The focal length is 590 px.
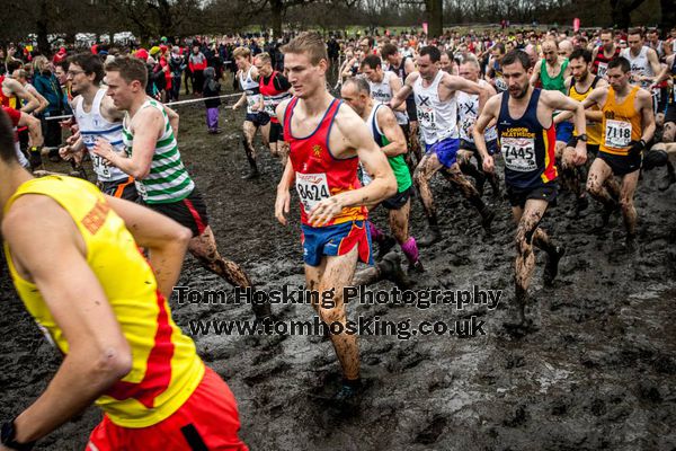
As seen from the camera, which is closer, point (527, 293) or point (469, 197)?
point (527, 293)

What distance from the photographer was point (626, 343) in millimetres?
4258

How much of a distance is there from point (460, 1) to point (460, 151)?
5055 cm

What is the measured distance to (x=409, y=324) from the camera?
4.77m

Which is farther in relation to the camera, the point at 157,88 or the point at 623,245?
the point at 157,88

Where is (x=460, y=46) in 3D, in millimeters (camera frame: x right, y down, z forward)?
(5105, -7457, 24828)

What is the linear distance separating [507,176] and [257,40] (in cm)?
2932

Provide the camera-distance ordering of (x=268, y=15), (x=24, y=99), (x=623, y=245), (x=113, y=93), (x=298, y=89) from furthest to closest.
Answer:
(x=268, y=15)
(x=24, y=99)
(x=623, y=245)
(x=113, y=93)
(x=298, y=89)

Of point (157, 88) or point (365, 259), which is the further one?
point (157, 88)

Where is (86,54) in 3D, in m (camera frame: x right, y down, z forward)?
(-2.31, -1.57, 5.46)

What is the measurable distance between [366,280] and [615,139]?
11.3ft

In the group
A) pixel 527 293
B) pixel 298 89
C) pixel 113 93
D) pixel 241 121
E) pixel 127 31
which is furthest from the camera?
pixel 127 31

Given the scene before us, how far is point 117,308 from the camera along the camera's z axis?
154 centimetres

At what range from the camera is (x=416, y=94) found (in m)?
7.41

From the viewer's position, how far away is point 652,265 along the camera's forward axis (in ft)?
18.2

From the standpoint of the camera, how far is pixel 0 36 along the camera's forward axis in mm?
25312

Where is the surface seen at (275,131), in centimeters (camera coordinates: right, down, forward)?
(-100, -150, 948)

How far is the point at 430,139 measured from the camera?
716 cm

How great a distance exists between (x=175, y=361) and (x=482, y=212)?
17.7ft

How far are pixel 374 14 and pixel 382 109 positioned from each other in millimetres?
50848

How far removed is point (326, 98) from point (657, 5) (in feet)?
157

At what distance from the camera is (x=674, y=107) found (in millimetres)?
8680

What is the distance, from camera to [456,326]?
15.4ft
